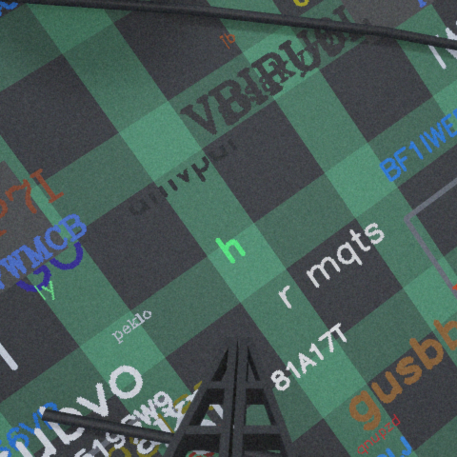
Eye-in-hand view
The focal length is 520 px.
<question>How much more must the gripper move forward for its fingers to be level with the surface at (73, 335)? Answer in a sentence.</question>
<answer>The surface at (73, 335) lies ahead of the gripper tips, along the gripper axis, by 0.032 metres.</answer>
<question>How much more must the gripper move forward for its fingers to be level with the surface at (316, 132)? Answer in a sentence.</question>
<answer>The surface at (316, 132) lies ahead of the gripper tips, along the gripper axis, by 0.089 metres.</answer>
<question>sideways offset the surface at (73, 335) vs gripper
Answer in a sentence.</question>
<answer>The horizontal offset in the image from the tool tip to the surface at (73, 335) is 0.059 metres to the left.</answer>
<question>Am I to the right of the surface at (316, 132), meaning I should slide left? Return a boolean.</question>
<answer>false</answer>
